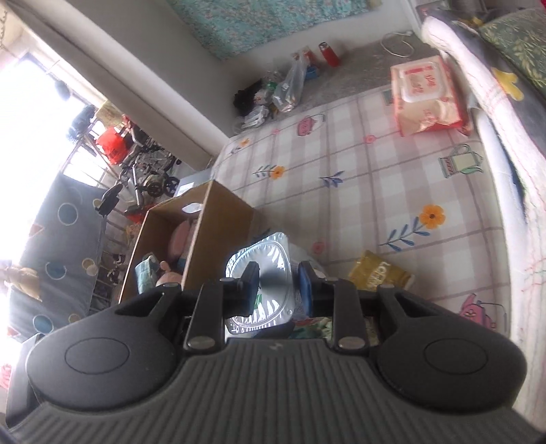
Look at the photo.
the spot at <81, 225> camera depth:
76.0 inches.
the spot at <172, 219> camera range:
25.5 inches.
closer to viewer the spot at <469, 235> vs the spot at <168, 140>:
The spot at <469, 235>.
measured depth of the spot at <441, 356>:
1.8 inches.
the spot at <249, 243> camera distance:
19.8 inches.
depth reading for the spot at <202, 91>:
63.8 inches.
